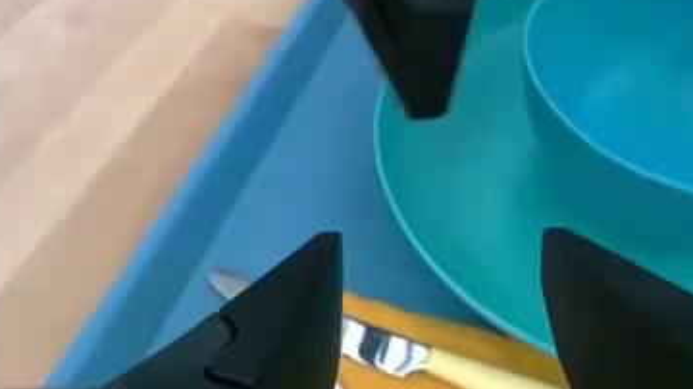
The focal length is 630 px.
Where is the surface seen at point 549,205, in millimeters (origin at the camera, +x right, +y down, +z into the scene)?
(99, 5, 299)

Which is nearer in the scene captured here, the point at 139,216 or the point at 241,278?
the point at 241,278

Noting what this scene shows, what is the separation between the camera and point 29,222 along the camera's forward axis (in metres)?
0.329

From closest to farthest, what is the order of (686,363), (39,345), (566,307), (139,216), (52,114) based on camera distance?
1. (686,363)
2. (566,307)
3. (39,345)
4. (139,216)
5. (52,114)

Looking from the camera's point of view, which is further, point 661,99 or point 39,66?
point 39,66

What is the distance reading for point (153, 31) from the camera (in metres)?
0.420

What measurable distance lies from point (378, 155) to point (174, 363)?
0.224 m

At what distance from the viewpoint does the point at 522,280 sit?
0.904 ft

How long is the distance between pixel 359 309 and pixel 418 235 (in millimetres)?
41

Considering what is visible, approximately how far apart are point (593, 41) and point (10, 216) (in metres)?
0.312

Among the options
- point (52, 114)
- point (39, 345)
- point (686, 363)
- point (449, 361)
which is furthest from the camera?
point (52, 114)

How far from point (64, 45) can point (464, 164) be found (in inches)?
11.10

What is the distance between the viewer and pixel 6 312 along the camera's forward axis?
0.978 ft

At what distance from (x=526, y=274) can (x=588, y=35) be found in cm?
12.2

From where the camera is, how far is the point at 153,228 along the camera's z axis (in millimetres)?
293

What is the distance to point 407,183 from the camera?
0.297m

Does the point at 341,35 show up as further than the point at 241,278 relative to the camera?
Yes

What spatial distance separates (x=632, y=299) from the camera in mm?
77

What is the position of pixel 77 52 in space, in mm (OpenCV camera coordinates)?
(-176, -93, 411)

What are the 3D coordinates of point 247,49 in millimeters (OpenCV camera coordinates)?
(-64, -95, 402)

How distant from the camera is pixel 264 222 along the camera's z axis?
0.315 meters

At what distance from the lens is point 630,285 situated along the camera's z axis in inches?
3.18

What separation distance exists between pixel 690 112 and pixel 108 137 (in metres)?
0.314
